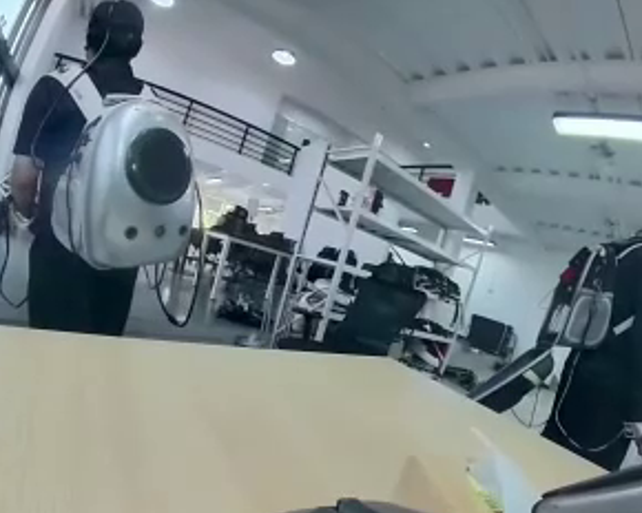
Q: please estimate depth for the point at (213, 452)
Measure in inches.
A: The point at (213, 452) sits about 12.0 in away.
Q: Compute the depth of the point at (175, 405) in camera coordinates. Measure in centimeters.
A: 38.0 cm, roughly.
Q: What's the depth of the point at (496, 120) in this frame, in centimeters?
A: Estimated at 310.0 cm.
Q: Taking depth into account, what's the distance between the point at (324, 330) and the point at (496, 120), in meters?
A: I get 2.646 m.
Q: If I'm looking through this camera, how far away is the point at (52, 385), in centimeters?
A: Close to 32.3 cm.
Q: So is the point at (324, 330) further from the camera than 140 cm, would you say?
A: Yep
